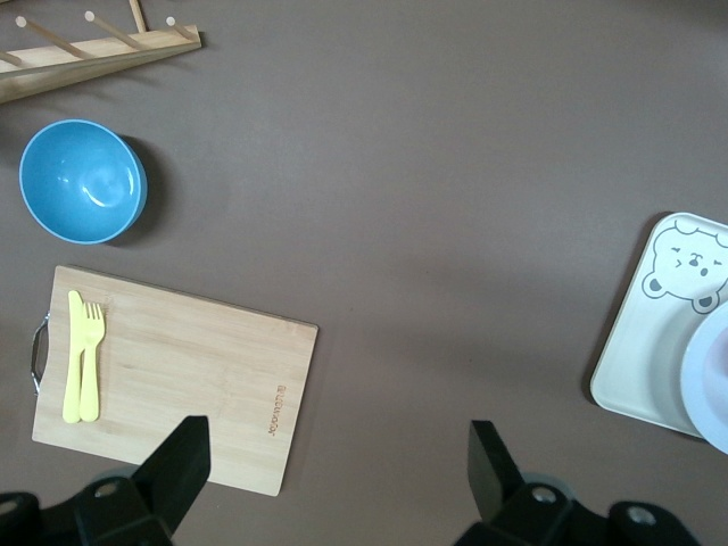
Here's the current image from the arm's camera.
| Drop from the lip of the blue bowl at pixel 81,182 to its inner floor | 1.6 inches |
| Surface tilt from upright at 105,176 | 83 degrees |
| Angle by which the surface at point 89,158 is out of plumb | 62 degrees |
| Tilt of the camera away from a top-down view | 7 degrees |
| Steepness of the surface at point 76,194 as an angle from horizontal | 26 degrees |
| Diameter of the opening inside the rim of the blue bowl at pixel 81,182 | 4.8 inches |
